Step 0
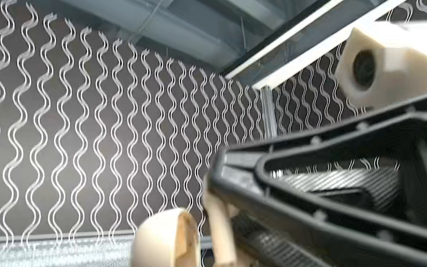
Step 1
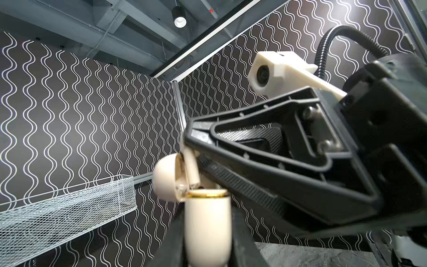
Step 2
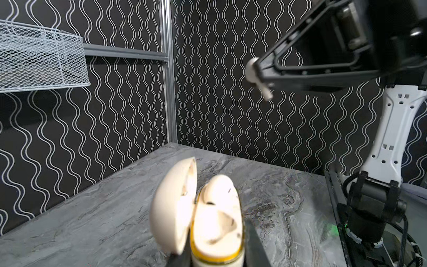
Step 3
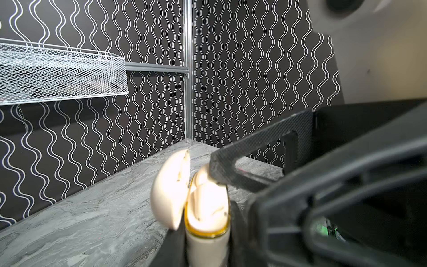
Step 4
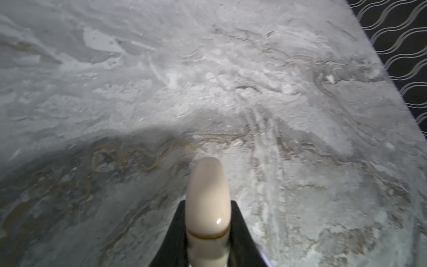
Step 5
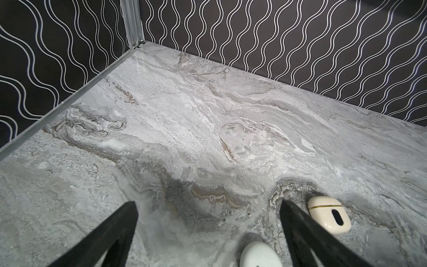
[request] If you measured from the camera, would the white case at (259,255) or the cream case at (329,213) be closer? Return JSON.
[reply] {"answer": "white case"}
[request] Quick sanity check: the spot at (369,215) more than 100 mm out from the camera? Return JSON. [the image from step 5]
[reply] {"answer": true}
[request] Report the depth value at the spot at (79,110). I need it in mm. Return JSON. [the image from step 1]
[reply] {"answer_mm": 591}
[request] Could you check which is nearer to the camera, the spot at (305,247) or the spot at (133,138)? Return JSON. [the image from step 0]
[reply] {"answer": "spot at (305,247)"}
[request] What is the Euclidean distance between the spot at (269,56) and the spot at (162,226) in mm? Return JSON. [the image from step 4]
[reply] {"answer_mm": 240}
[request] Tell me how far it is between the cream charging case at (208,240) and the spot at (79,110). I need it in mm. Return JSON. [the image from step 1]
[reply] {"answer_mm": 746}
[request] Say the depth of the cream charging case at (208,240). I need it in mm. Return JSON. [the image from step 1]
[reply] {"answer_mm": 60}
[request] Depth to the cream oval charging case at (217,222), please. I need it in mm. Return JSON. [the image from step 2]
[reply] {"answer_mm": 74}
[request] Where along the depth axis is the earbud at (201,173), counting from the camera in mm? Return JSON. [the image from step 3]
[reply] {"answer_mm": 96}
